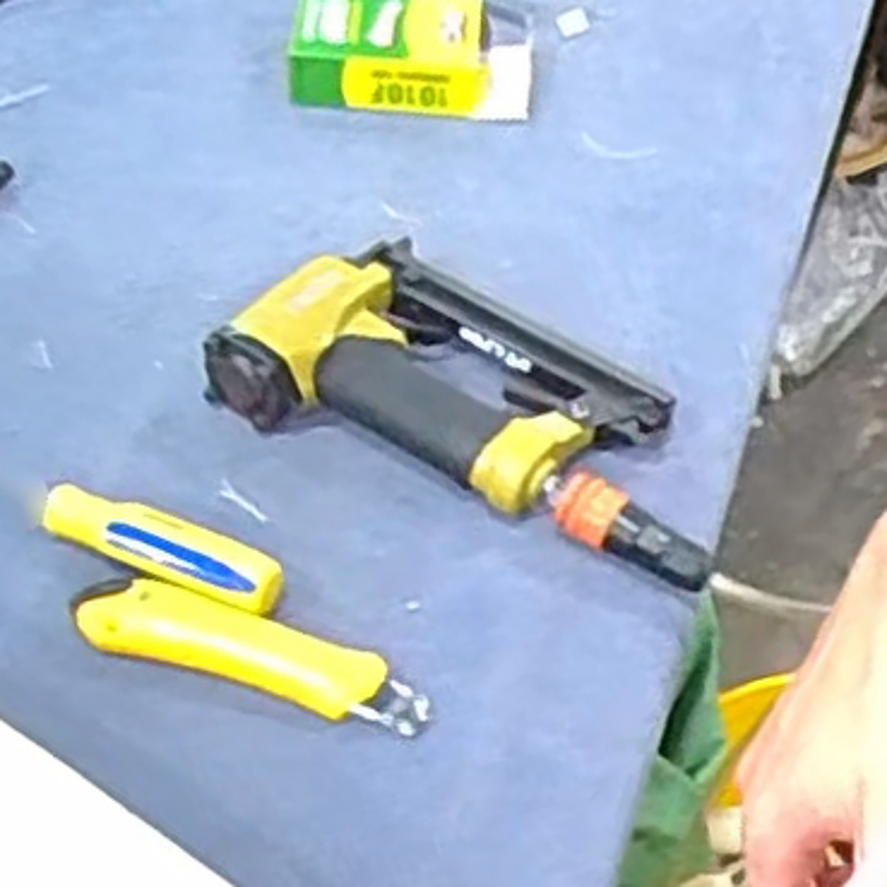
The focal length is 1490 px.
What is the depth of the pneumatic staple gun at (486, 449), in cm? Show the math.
Endpoints: (203, 365), (711, 558)
Real size ~ 26.4 cm
Apparent size = sqrt((711 - 203)**2 + (558 - 365)**2) = 543 px
Distance = focal length * real size / apparent size = 1490 * 26.4 / 543 = 72.4 cm
